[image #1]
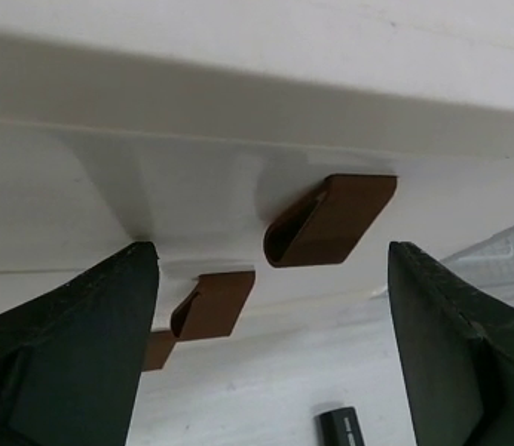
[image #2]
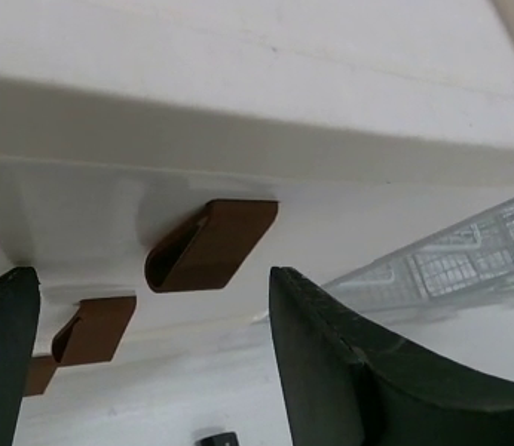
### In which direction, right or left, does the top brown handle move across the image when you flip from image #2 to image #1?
Right.

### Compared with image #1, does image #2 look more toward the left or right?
Right.

